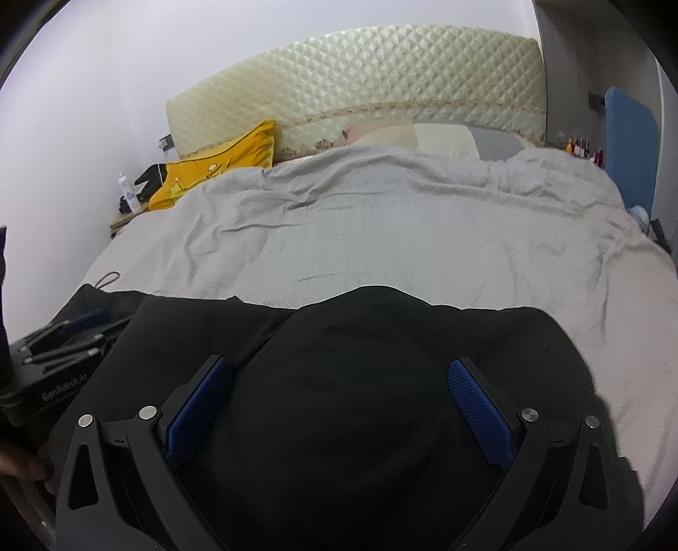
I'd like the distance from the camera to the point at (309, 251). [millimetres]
About 422 mm.
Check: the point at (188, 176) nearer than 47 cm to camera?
No
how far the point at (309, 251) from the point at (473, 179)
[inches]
14.8 in
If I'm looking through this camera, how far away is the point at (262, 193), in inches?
It's about 21.5 in away.
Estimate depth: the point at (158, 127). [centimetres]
Roughly 105.9 cm.
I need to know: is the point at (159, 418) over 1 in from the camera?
Yes
